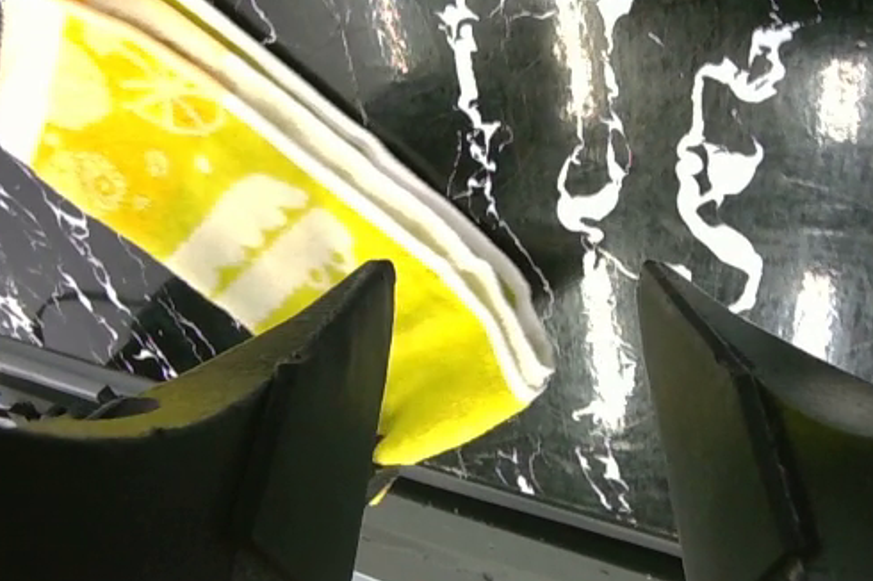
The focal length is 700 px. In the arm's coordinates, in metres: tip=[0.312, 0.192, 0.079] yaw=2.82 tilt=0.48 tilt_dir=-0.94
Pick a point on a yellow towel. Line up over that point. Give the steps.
Yellow towel: at (141, 104)
Where the gripper would land: (609, 128)
Error right in the picture: about -0.174 m
Error up in the picture: about -0.018 m (measured in the arm's xy plane; from this camera angle, the point appears above the landing spot)
Picture right, in the arm's axes = (cos(yaw), sin(yaw)) = (cos(2.82), sin(2.82)) = (-0.949, 0.316)
Picture up, in the arm's axes = (-sin(yaw), cos(yaw)) = (-0.316, -0.949)
Move = error right * picture right + error up * picture up = -0.174 * (-0.949, 0.316) + (-0.018) * (-0.316, -0.949) = (0.171, -0.038) m
Goal = tip + move = (0.312, 0.192) + (0.171, -0.038) = (0.483, 0.154) m
Distance to move = sqrt(0.171^2 + (-0.038)^2) = 0.175 m
Lined up already (within 0.02 m)? 0.175 >= 0.02, so no
